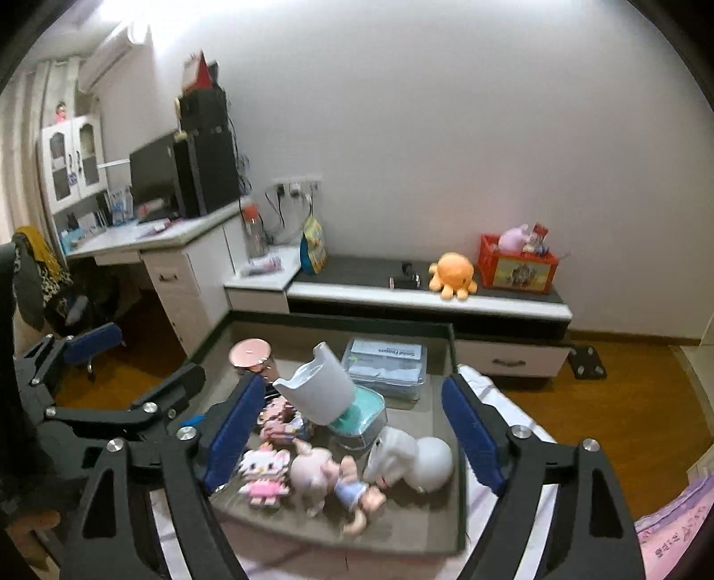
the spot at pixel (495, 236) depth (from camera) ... 107.9 cm
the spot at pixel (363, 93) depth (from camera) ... 87.9 cm
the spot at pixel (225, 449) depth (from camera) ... 7.1 cm
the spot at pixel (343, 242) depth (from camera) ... 128.0 cm
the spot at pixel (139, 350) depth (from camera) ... 136.6 cm
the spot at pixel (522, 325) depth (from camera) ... 90.5 cm
